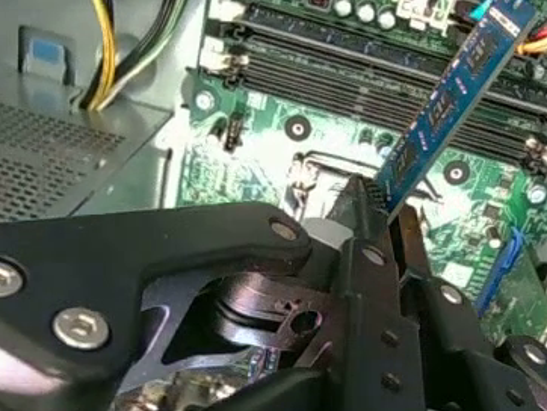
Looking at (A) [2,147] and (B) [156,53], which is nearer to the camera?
(A) [2,147]

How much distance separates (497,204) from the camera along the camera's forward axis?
0.898 ft

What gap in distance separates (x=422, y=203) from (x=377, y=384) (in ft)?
0.677

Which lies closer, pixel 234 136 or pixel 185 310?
pixel 185 310

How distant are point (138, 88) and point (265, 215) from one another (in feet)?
0.620

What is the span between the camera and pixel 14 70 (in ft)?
0.973

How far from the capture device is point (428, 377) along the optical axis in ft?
0.355

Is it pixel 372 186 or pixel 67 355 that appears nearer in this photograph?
pixel 67 355

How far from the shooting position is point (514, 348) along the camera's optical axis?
0.379ft

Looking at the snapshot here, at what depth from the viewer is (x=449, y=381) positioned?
102 millimetres

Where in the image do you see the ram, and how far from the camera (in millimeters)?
(457, 92), 149 millimeters

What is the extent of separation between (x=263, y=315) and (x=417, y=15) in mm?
152

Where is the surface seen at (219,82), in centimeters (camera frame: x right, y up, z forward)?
(-2.3, 5.4, 27.2)

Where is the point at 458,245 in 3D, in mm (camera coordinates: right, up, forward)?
(91, -19, 286)

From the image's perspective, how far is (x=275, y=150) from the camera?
11.08 inches

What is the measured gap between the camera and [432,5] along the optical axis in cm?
21.4

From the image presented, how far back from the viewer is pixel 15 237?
8.4 centimetres
